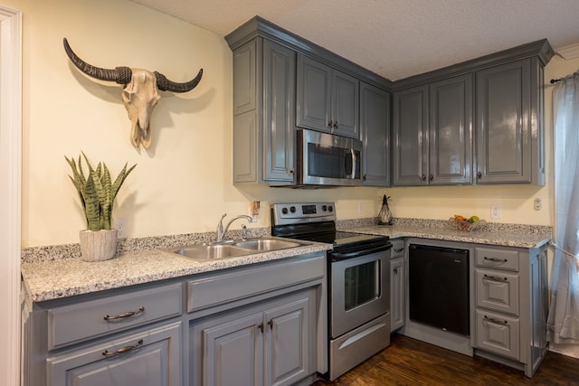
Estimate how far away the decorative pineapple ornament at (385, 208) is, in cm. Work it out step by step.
Endpoints: (385, 193), (385, 225)
Actual size ≈ 34.7 cm
Size in pixels = 225 - 193 = 32 px
Focal length ≈ 320 px
Depth = focal length · actual size / size in pixels = 320 · 34.7 / 32 = 347.0 cm
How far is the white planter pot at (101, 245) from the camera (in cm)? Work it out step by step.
Endpoints: (79, 243), (117, 242)
Actual size ≈ 18.7 cm
Size in pixels = √((117 - 79)² + (243 - 242)²) = 38 px
Depth = focal length · actual size / size in pixels = 320 · 18.7 / 38 = 157.5 cm
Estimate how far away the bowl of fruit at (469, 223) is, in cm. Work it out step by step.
Endpoints: (449, 221), (486, 223)
Actual size ≈ 32.8 cm
Size in pixels = √((486 - 449)² + (223 - 221)²) = 37 px
Depth = focal length · actual size / size in pixels = 320 · 32.8 / 37 = 283.7 cm
